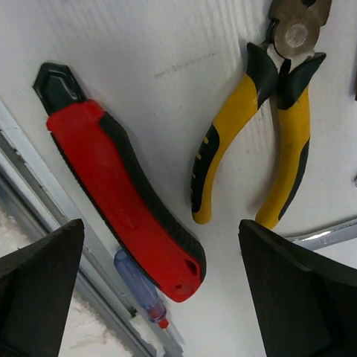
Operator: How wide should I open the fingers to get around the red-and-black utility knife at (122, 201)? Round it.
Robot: Around 0.03 m, I'd say.
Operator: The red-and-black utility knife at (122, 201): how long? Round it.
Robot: That's around 0.16 m.
